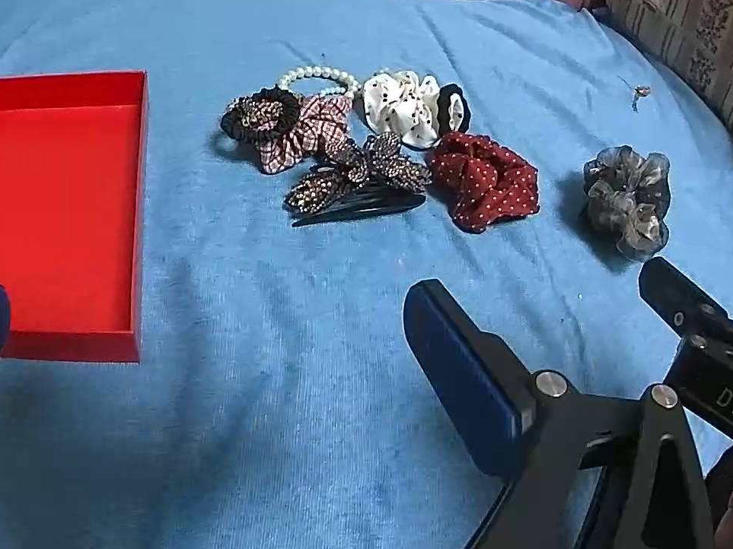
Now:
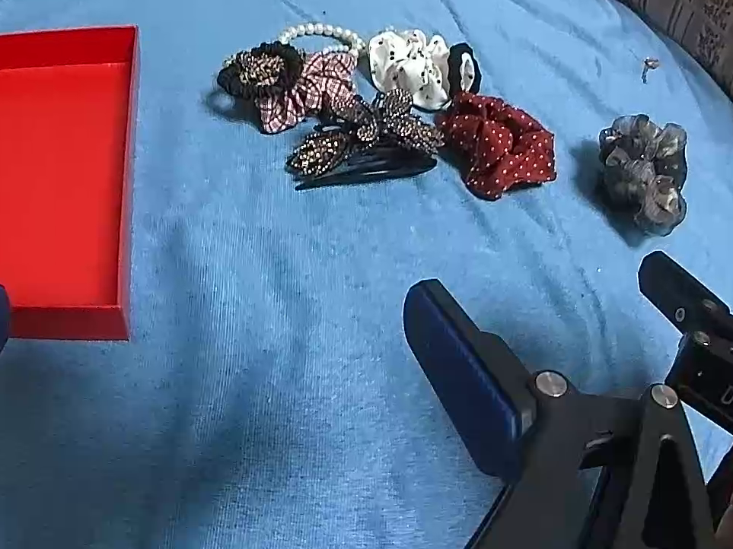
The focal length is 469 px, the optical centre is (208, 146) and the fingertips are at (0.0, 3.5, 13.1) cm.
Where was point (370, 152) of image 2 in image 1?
[361, 191]
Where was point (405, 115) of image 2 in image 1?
[394, 156]
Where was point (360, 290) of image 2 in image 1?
[349, 318]
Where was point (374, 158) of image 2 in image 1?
[365, 196]
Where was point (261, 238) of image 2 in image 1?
[259, 271]
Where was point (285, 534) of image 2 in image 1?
[279, 538]
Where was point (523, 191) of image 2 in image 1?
[507, 224]
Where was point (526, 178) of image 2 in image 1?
[509, 212]
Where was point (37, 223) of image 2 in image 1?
[53, 255]
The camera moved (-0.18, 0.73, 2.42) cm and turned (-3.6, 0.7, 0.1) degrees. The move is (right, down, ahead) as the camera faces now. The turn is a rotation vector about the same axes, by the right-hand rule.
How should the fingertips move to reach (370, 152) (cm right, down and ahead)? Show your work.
Same point in image 1: (361, 191)
Lens distortion: small
Without the rotation = (361, 191) rotated by (3.6, -0.7, -0.1) degrees = (354, 161)
Shift in x = 354 - 370 = -16 px
Pixels from centre = 354 - 208 = 146 px
Depth = (focal length * move right - pixels from centre * move ahead) / shift = (469 * (-0.18) - 146 * 2.42) / (-16) = (-84.42 - 353.32) / (-16) = -437.74 / (-16) = 27.4 cm
Right of the camera ≈ 9.8 cm
Down from the camera ≈ 0.4 cm
From the fingertips = (right, down, depth) - fingertips = (9.8, 0.4, 27.4) - (0.0, 3.5, 13.1) = (9.8, -3.1, 14.3) cm
Is that point where the fingertips would close? no
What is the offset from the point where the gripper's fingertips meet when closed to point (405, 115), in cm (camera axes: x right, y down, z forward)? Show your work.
Same point in image 1: (394, 156)
Lens distortion: too large to triangulate
Depth ≈ 27.0 cm
Right of the camera ≈ 12.1 cm
Down from the camera ≈ -1.9 cm
From the fingertips = (right, down, depth) - fingertips = (12.1, -1.9, 27.0) - (0.0, 3.5, 13.1) = (12.1, -5.4, 13.9) cm
Is that point where the fingertips would close? no
